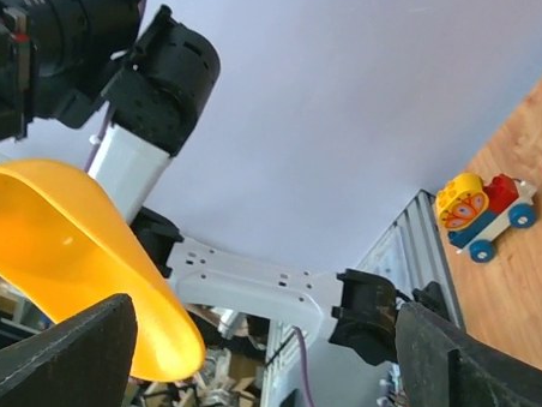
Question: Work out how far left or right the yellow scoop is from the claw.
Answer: Left by 0.098 m.

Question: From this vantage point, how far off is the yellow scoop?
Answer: 0.221 m.

